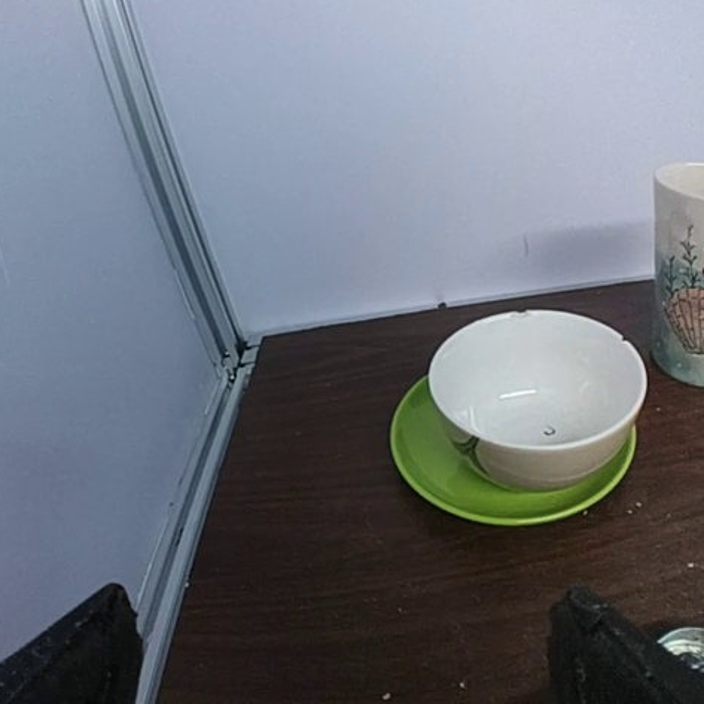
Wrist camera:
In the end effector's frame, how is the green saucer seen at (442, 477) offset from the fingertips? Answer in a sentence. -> Move the gripper 58 mm to the right, 90 mm down and 166 mm forward.
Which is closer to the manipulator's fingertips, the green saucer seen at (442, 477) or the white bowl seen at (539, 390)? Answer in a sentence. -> Checking the green saucer against the white bowl, the one nearer my gripper is the green saucer.
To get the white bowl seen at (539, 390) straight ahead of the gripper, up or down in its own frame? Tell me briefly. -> The gripper should go down.
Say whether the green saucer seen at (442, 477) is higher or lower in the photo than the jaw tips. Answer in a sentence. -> In the photo, the green saucer seen at (442, 477) appears higher than the jaw tips.
